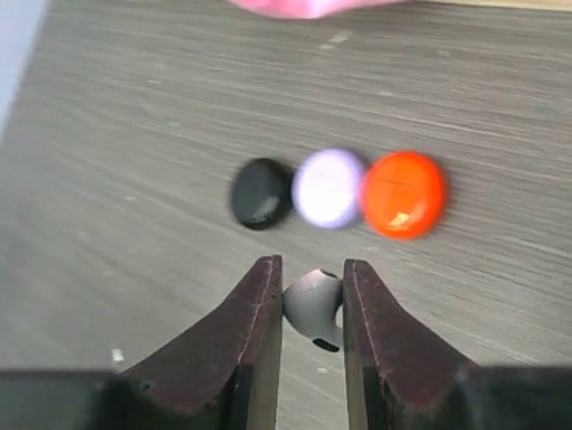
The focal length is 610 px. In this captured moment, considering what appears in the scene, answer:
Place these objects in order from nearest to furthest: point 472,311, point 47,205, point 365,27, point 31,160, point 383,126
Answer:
point 472,311, point 383,126, point 365,27, point 47,205, point 31,160

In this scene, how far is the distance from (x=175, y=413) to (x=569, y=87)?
0.308 m

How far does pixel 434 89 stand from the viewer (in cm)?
34.9

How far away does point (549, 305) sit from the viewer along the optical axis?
0.939 ft

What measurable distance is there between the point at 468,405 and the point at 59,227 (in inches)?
22.93

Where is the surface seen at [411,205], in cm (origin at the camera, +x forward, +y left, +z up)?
(32.2, -6.7, 0.5)

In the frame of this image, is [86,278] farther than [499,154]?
Yes

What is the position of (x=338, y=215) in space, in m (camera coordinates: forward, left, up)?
(0.354, -0.031, 0.000)

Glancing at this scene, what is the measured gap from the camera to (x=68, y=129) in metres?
0.599

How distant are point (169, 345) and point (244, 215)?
307 millimetres

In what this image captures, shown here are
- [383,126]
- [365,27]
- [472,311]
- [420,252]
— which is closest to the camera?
[472,311]

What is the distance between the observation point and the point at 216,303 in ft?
1.404

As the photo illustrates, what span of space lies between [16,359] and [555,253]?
0.487m

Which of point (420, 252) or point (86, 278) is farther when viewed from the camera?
point (86, 278)

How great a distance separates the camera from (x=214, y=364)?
3.29 inches

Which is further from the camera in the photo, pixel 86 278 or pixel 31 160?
pixel 31 160

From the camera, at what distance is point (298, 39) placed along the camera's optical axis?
1.401 feet

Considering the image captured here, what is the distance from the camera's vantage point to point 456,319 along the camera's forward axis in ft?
1.032

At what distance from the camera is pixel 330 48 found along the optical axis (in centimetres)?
40.7

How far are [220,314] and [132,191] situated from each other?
0.426 meters

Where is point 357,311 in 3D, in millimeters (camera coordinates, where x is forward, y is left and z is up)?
(106, -12, -17)

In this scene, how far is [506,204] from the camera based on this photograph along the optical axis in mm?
309

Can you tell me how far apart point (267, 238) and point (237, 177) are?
45 millimetres
